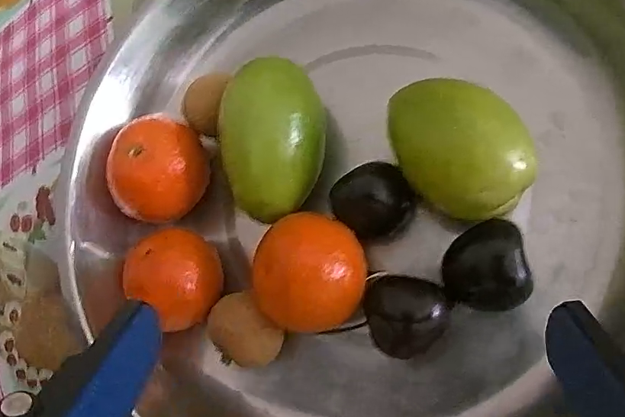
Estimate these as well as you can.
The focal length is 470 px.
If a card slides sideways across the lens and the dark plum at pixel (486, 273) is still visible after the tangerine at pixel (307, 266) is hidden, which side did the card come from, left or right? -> left
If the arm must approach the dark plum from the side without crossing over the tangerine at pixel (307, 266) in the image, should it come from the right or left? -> right
